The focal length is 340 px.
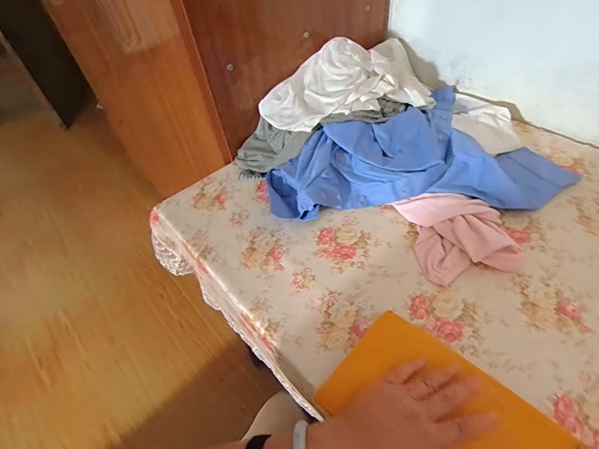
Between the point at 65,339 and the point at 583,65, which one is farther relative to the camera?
the point at 65,339

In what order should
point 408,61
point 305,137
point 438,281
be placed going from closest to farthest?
point 438,281 → point 305,137 → point 408,61

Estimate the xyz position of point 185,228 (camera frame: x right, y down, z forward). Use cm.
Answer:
(-20.6, 0.7, 62.1)

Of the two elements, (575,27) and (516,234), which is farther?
(575,27)

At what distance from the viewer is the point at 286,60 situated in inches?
29.08

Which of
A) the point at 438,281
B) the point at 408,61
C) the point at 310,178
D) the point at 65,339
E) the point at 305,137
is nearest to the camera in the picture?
the point at 438,281

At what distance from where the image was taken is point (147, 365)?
1.305 metres

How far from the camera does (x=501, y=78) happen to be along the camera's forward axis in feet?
2.435

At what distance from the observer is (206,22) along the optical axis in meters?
0.577

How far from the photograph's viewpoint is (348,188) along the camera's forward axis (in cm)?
63.0

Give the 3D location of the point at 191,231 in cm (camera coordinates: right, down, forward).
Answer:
(-19.3, 1.3, 61.8)

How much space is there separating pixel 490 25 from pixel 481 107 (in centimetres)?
17.2

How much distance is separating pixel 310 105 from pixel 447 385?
55.4cm

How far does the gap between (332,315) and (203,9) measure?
52.9 cm

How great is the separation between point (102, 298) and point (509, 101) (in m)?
1.578

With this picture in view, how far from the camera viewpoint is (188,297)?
1.410m

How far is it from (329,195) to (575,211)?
0.405 m

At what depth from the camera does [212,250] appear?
22.96 inches

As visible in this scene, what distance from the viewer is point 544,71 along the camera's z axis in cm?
67.2

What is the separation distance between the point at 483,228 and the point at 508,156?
0.230m

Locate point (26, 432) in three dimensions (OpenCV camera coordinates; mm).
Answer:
(-908, 693, 1166)

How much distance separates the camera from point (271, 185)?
0.654m

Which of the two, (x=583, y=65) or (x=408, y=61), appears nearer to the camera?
(x=583, y=65)
